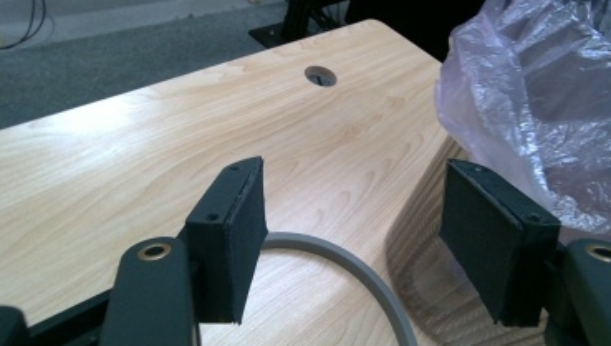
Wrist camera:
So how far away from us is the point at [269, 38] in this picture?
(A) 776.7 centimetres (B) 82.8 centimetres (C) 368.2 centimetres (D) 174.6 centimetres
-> D
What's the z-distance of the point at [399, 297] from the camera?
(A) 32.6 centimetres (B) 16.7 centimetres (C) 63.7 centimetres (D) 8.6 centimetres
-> A
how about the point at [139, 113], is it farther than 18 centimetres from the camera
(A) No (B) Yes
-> B
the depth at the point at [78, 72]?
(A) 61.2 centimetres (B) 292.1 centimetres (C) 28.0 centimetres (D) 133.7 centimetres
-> D
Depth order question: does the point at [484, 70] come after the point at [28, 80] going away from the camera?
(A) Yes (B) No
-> B
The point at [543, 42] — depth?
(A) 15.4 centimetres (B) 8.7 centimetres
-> A
